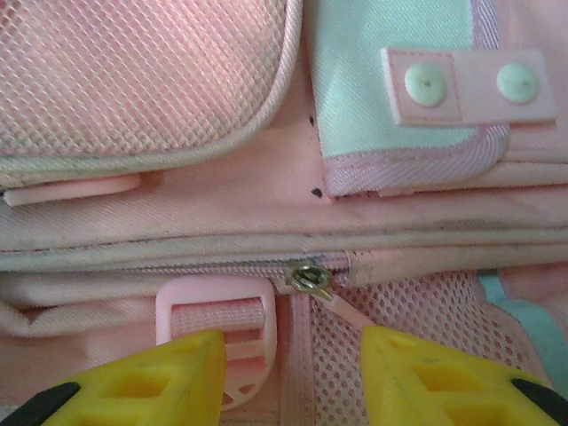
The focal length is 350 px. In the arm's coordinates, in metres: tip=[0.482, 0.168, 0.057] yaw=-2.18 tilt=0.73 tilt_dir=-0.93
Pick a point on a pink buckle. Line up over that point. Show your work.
Pink buckle: at (233, 305)
Where the gripper would land: (281, 341)
Offset right in the image: about -0.015 m
Offset up in the image: about 0.011 m
Image right, in the arm's axes = (cos(yaw), sin(yaw)) = (cos(-2.18), sin(-2.18)) = (-0.572, -0.820)
Image up, in the arm's axes = (-sin(yaw), cos(yaw)) = (0.820, -0.572)
Move = offset right * image right + offset up * image up = -0.015 * (-0.572, -0.820) + 0.011 * (0.820, -0.572) = (0.018, 0.006) m
Goal = tip + move = (0.482, 0.168) + (0.018, 0.006) = (0.500, 0.174) m
Length of the move = sqrt(0.018^2 + 0.006^2) = 0.019 m
Lined up to begin with (within 0.02 m)? 0.019 < 0.02, so yes
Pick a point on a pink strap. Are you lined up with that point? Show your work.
Pink strap: at (474, 101)
Where the gripper would land: (281, 341)
Offset right in the image: about 0.055 m
Offset up in the image: about 0.070 m
Image right, in the arm's axes = (cos(yaw), sin(yaw)) = (cos(-2.18), sin(-2.18)) = (-0.572, -0.820)
Image up, in the arm's axes = (-sin(yaw), cos(yaw)) = (0.820, -0.572)
Move = offset right * image right + offset up * image up = 0.055 * (-0.572, -0.820) + 0.070 * (0.820, -0.572) = (0.026, -0.085) m
Goal = tip + move = (0.482, 0.168) + (0.026, -0.085) = (0.508, 0.083) m
Length of the move = sqrt(0.026^2 + (-0.085)^2) = 0.089 m
Lined up (within 0.02 m)? 0.089 >= 0.02, so no
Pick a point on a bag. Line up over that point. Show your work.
Bag: at (127, 99)
Where the gripper would land: (281, 341)
Offset right in the image: about -0.044 m
Offset up in the image: about 0.062 m
Image right, in the arm's axes = (cos(yaw), sin(yaw)) = (cos(-2.18), sin(-2.18)) = (-0.572, -0.820)
Image up, in the arm's axes = (-sin(yaw), cos(yaw)) = (0.820, -0.572)
Move = offset right * image right + offset up * image up = -0.044 * (-0.572, -0.820) + 0.062 * (0.820, -0.572) = (0.076, 0.001) m
Goal = tip + move = (0.482, 0.168) + (0.076, 0.001) = (0.558, 0.169) m
Length of the move = sqrt(0.076^2 + 0.001^2) = 0.076 m
Lined up to begin with (within 0.02 m)? 0.076 >= 0.02, so no
